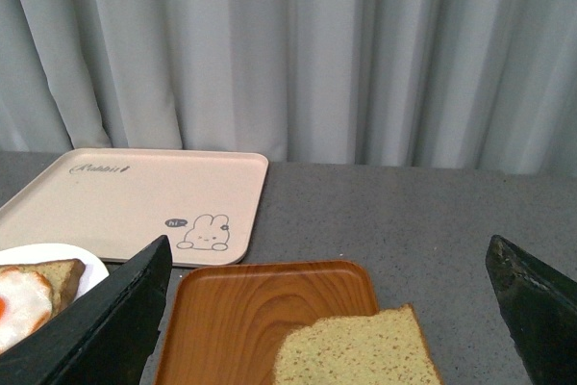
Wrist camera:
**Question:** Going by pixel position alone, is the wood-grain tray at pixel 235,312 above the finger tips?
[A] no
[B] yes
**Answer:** [A] no

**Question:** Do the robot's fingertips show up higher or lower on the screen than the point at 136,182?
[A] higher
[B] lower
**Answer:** [B] lower

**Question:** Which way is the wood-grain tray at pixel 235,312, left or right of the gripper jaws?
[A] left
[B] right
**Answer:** [A] left

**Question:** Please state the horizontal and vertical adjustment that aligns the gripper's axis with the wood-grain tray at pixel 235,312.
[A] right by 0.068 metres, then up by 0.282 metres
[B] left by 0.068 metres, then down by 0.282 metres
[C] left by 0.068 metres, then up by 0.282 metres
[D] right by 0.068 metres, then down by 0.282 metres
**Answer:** [B] left by 0.068 metres, then down by 0.282 metres

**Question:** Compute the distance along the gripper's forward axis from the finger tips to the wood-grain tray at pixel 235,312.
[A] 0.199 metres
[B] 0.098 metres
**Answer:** [A] 0.199 metres

